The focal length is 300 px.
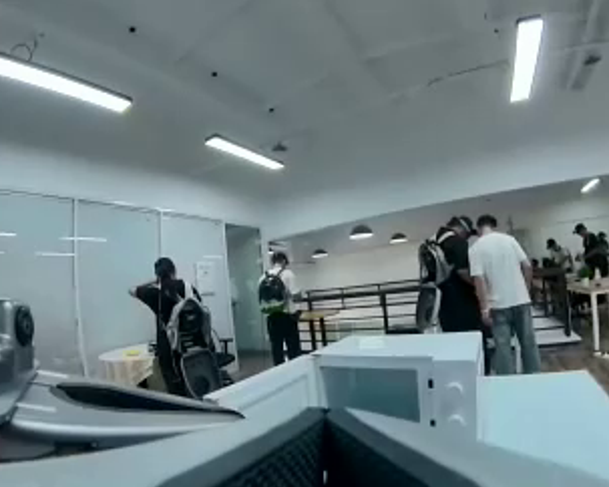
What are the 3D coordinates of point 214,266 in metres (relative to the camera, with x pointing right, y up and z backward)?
(-1.329, -0.333, -4.384)

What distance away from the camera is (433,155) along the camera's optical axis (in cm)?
415.9

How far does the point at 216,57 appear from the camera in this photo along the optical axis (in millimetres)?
2989

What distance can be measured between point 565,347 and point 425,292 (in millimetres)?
2195

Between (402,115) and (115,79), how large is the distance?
390.5cm

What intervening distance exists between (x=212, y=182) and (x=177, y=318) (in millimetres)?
2944

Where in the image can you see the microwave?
(402,385)

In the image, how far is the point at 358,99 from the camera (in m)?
3.942

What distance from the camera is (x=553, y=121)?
3291mm

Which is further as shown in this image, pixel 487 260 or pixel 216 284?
pixel 216 284

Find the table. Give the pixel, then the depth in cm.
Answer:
(587,443), 44.4 cm

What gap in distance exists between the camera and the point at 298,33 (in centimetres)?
279.7

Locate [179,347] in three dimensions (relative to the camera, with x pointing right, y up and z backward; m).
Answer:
(-0.934, -0.760, -2.121)

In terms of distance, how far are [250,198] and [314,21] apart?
3.129 m

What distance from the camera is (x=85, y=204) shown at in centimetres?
297.5

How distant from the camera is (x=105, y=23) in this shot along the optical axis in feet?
7.391

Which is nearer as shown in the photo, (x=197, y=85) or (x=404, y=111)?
(x=197, y=85)

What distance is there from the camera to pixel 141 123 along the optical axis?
12.064ft

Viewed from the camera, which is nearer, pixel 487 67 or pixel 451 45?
pixel 487 67
